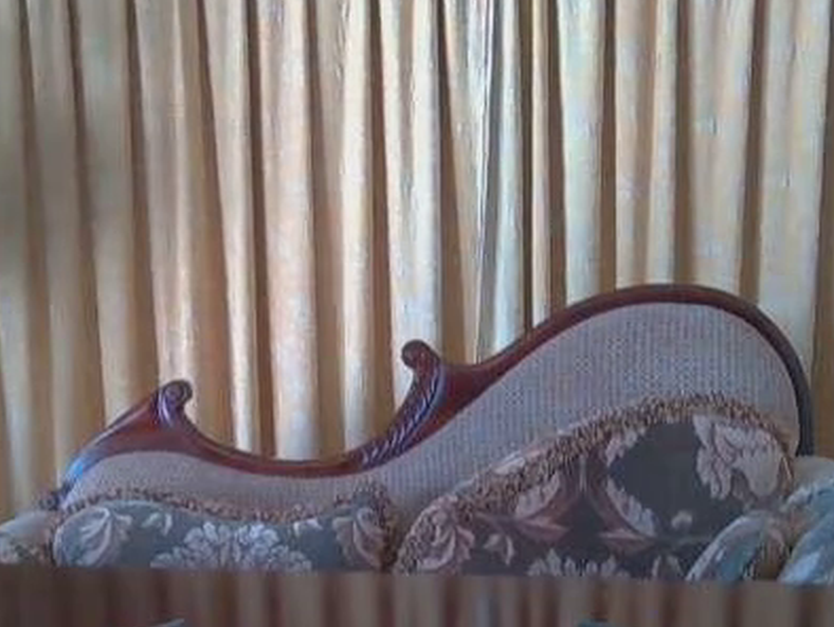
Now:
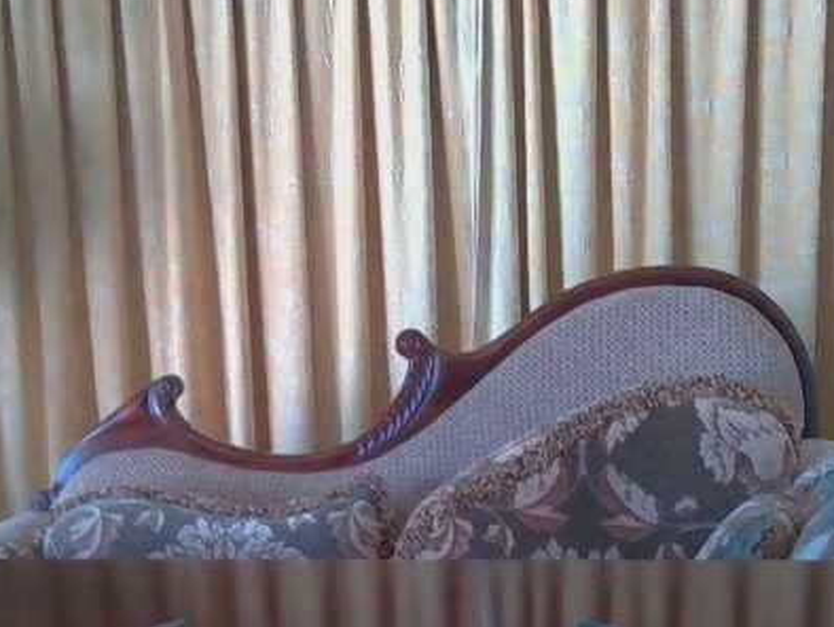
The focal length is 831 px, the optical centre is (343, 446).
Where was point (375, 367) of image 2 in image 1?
[379, 375]
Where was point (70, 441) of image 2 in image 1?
[78, 442]
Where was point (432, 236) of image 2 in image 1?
[439, 247]
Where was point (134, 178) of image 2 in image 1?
[146, 184]
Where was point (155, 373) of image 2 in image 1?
[163, 377]
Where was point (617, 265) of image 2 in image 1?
[619, 282]
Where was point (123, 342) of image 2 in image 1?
[132, 344]
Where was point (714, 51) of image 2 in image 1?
[719, 73]
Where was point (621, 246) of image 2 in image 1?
[624, 262]
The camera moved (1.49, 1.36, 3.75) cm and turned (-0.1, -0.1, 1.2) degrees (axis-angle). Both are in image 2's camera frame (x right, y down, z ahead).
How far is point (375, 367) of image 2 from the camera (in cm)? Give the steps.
Same point in image 1: (379, 375)
Lens distortion: small
With the camera's turn undone = (379, 375) rotated by (0.1, 0.1, -1.2) degrees = (379, 373)
Disparity in y = 373 - 367 = 6 px, too small to triangulate
Depth ~ 235.8 cm
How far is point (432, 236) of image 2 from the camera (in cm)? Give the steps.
Same point in image 1: (439, 247)
Lens distortion: small
With the camera's turn undone = (439, 247) rotated by (0.1, 0.1, -1.2) degrees = (436, 243)
Disparity in y = 243 - 236 = 7 px, too small to triangulate
Depth ~ 224.4 cm
